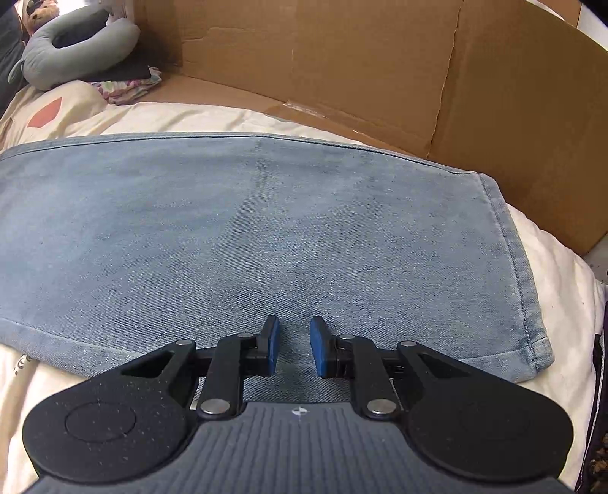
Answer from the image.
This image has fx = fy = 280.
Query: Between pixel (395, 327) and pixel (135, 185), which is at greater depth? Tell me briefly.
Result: pixel (135, 185)
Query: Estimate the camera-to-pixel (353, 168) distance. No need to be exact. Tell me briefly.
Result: 0.24 metres or so.
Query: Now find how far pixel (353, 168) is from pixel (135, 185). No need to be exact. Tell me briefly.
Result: It comes to 0.20 metres.
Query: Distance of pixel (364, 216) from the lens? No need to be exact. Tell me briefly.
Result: 0.21 metres.
